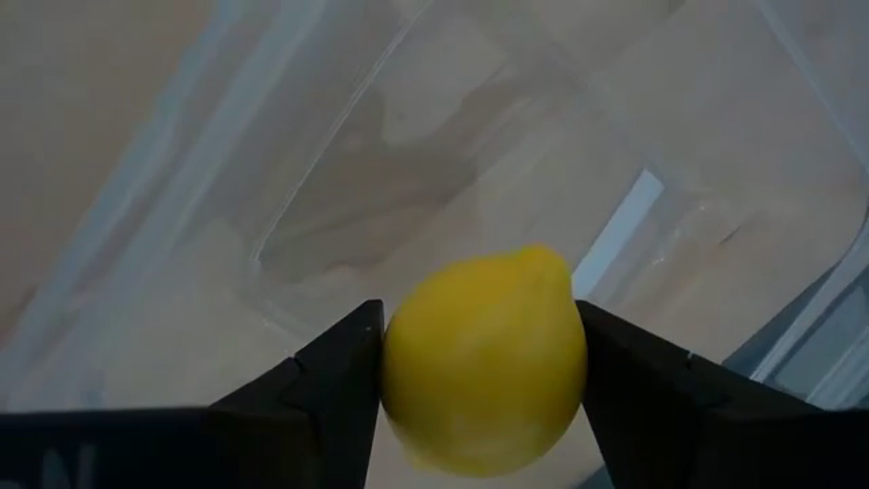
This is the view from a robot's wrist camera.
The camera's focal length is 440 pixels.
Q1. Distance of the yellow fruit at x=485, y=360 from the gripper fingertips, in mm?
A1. 26

